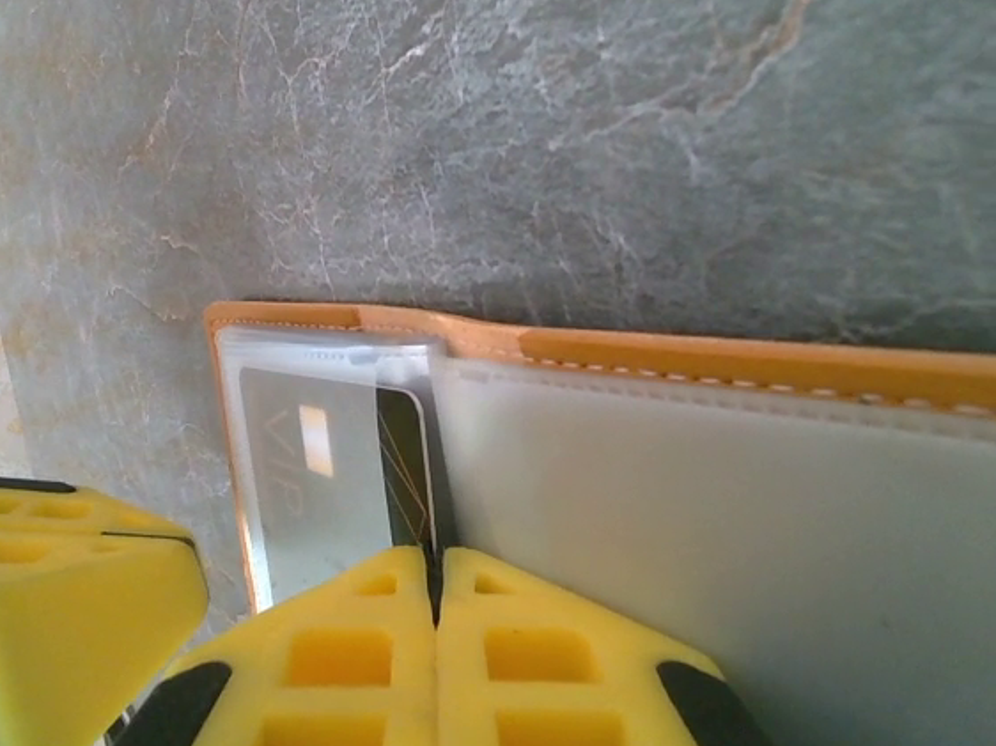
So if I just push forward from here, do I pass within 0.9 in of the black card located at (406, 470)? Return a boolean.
true
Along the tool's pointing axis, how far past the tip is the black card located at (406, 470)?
0.4 in
